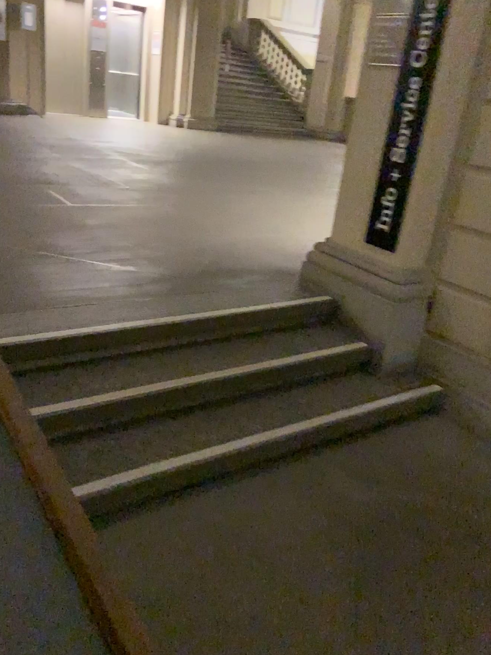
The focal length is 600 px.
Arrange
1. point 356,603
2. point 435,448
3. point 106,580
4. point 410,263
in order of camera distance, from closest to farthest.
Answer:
point 106,580
point 356,603
point 435,448
point 410,263

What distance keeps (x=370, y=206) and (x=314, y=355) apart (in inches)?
34.8

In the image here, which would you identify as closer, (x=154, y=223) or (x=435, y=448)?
(x=435, y=448)

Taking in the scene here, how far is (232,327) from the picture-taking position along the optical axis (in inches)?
116

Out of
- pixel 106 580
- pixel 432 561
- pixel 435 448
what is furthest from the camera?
pixel 435 448

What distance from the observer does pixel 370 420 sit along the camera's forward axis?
9.08ft

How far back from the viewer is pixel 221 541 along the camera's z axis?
6.62 feet

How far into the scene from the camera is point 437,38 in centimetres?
262

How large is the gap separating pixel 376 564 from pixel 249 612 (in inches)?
19.4

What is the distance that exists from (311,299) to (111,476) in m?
1.51

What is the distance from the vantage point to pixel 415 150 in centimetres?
277

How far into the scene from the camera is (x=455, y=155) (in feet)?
9.22

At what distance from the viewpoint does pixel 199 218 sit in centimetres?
464

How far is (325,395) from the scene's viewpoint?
2.79 m

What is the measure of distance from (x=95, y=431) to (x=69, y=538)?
2.67 feet

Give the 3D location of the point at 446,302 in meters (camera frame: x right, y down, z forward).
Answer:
(1.00, -0.13, 2.98)

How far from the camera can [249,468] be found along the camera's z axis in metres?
2.40

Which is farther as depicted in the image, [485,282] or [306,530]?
[485,282]

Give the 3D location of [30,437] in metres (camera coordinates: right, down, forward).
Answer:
(-0.62, 0.31, 1.71)

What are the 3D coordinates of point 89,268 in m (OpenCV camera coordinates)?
(-0.85, -0.32, 3.25)

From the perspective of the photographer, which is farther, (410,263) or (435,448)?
(410,263)

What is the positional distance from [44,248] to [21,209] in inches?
39.2

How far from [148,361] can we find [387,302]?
1.21 meters
